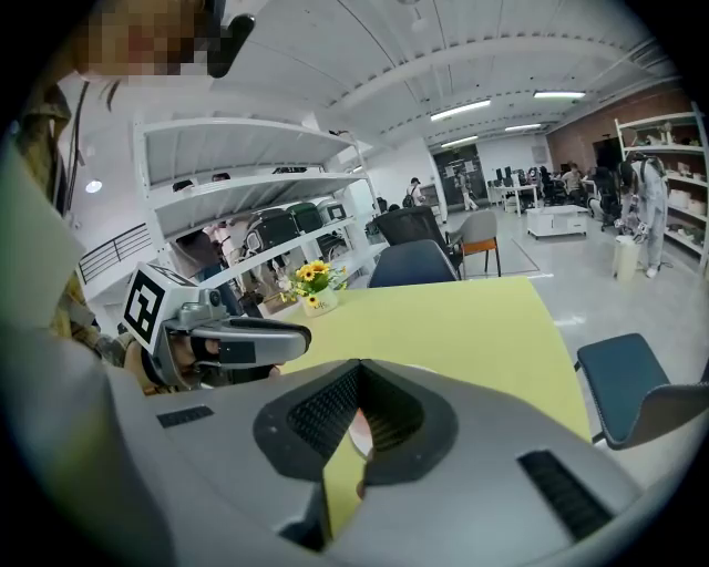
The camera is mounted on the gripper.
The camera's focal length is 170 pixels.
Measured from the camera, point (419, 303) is 43.5 cm away.
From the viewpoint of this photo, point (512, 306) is 28.9 cm away.
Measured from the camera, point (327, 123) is 190.9 cm away.
